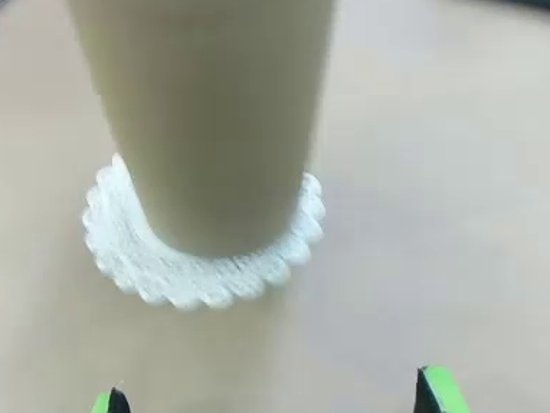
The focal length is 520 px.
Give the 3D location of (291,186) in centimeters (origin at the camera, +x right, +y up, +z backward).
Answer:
(0.6, 0.7, -18.2)

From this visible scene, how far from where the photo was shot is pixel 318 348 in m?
0.175

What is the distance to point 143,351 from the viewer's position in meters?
0.173

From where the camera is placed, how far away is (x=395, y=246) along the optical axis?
0.202 m

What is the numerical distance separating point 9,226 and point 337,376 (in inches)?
5.89

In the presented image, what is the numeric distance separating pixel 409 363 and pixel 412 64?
17.7 centimetres

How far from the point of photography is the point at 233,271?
0.193m

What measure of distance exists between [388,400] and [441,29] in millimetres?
242

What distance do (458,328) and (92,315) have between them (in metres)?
0.134

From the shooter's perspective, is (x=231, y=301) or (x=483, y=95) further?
(x=483, y=95)

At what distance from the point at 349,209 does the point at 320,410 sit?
0.085 meters

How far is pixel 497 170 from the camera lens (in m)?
0.230

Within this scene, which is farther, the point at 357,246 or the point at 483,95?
the point at 483,95

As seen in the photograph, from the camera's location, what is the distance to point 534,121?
0.256 m

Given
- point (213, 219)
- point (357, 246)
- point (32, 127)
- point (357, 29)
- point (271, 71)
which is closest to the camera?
point (271, 71)

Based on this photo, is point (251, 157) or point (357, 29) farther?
point (357, 29)

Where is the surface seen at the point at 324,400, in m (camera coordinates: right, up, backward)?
(0.017, -0.063, -0.163)

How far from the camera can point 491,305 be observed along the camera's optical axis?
7.29 inches

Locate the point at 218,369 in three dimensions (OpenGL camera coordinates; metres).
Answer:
(-0.019, -0.055, -0.170)

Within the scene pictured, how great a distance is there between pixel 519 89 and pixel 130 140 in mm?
226

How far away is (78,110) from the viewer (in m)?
0.255

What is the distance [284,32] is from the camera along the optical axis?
0.123m

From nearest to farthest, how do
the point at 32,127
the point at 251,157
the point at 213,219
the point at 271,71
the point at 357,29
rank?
the point at 271,71
the point at 251,157
the point at 213,219
the point at 32,127
the point at 357,29
